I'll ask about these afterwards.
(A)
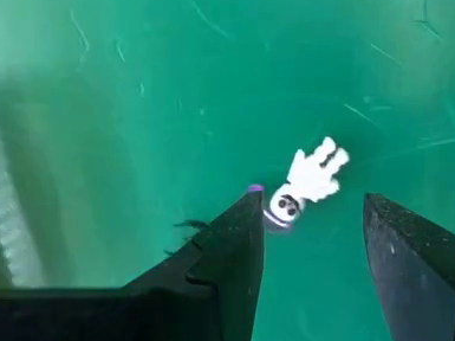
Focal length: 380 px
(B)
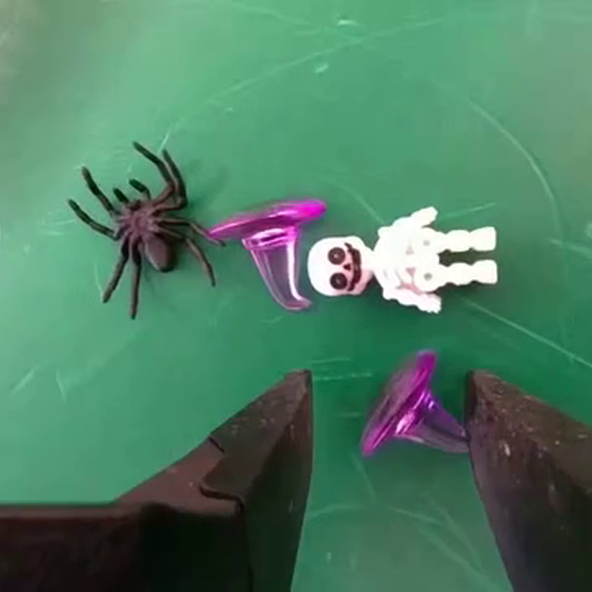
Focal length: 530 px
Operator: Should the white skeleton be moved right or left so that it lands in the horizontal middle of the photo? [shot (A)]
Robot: Left.
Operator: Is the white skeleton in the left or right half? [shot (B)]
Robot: Right.
